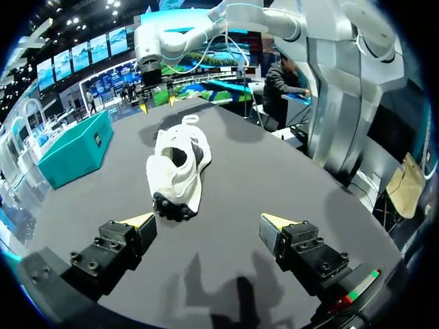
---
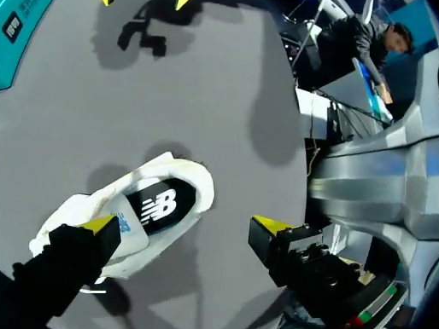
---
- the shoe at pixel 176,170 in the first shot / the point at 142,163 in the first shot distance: 25.5 centimeters.
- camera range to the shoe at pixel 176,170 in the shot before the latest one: 20.4 centimeters.
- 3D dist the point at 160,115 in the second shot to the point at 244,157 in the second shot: 15.2 centimeters.
